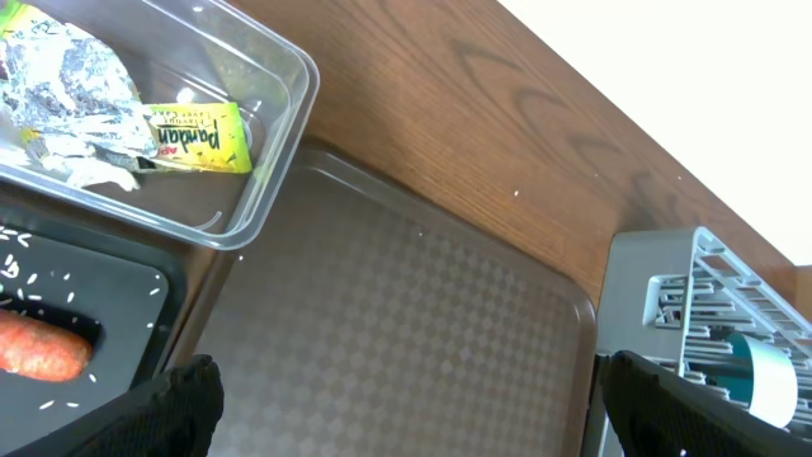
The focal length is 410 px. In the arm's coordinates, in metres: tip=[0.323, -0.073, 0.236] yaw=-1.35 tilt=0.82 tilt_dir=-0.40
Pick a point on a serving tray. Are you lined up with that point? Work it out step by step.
Serving tray: at (406, 331)
Going straight down, the gripper lands at: (231, 325)
Gap right in the picture ≈ 0.147 m
Gap up in the picture ≈ -0.008 m
Picture right, in the arm's axes = (cos(yaw), sin(yaw)) = (cos(-1.35), sin(-1.35)) = (0.219, -0.976)
Picture up, in the arm's axes = (-sin(yaw), cos(yaw)) = (0.976, 0.219)
Move = gap right · picture right + gap up · picture up = 0.147 · (0.219, -0.976) + (-0.008) · (0.976, 0.219) = (0.024, -0.145) m
Goal = tip + move = (0.323, -0.073) + (0.024, -0.145) = (0.347, -0.218) m
Distance to move = √(0.024² + (-0.145)²) = 0.147 m
Lined up (within 0.02 m)? 0.147 ≥ 0.02, so no
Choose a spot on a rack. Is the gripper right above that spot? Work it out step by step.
Rack: at (687, 298)
Going straight down, the gripper lands at: (231, 325)
Gap right in the picture ≈ 0.427 m
Gap up in the picture ≈ 0.023 m
Picture right, in the arm's axes = (cos(yaw), sin(yaw)) = (cos(-1.35), sin(-1.35)) = (0.219, -0.976)
Picture up, in the arm's axes = (-sin(yaw), cos(yaw)) = (0.976, 0.219)
Move = gap right · picture right + gap up · picture up = 0.427 · (0.219, -0.976) + 0.023 · (0.976, 0.219) = (0.116, -0.412) m
Goal = tip + move = (0.323, -0.073) + (0.116, -0.412) = (0.439, -0.485) m
Distance to move = √(0.116² + (-0.412)²) = 0.428 m
Lined up (within 0.02 m)? 0.428 ≥ 0.02, so no
